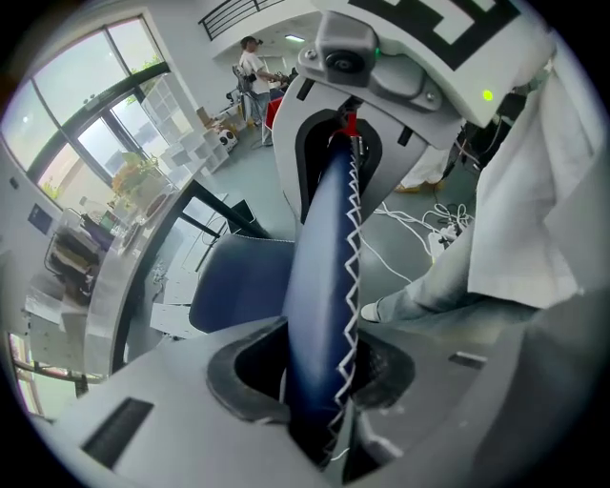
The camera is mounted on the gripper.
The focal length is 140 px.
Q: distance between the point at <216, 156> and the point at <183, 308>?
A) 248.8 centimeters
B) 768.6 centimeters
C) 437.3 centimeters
A) 248.8 centimeters
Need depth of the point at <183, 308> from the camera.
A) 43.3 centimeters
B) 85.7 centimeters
B) 85.7 centimeters
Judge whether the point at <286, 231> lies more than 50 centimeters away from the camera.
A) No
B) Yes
B) Yes
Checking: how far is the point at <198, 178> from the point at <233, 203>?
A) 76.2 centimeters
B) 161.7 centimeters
B) 161.7 centimeters
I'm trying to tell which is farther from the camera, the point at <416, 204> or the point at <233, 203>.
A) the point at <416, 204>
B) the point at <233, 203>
B) the point at <233, 203>
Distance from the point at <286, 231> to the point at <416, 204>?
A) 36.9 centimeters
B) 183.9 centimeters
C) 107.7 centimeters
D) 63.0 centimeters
C) 107.7 centimeters
